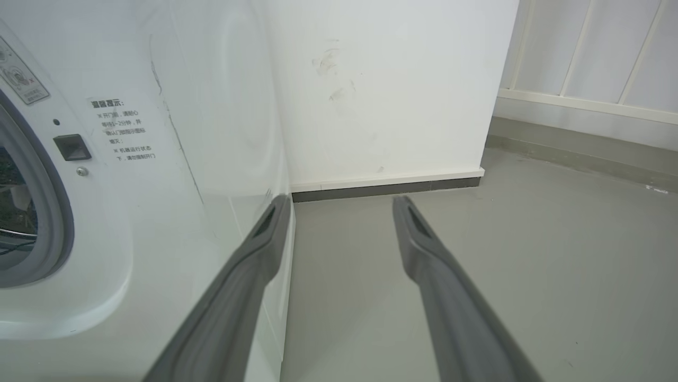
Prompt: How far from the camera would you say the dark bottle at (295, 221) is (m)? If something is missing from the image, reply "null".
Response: null

Prompt: Estimate depth: point (404, 284). I need it in m.
Response: From the lens, point (404, 284) is about 0.654 m away.

Prompt: Give the pixel coordinates of the washing machine. If something is missing from the image, reply "null".
Response: (175, 132)

Prompt: Point to the grey-rimmed porthole, then give the depth in m. If something is missing from the image, reply "null".
Response: (50, 211), 0.242 m

Prompt: What distance is point (137, 324) from the camera at (m)?
Response: In this image, the depth of point (137, 324) is roughly 0.319 m.

Prompt: Give the pixel coordinates of a white wall. If something is missing from the image, reply "null".
Response: (381, 90)

Prompt: Where in the image do you see the small dark latch socket, and how far from the camera (in m)? If something is missing from the image, reply "null".
Response: (71, 147), 0.212 m

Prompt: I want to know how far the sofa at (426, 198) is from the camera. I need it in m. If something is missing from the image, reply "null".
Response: null

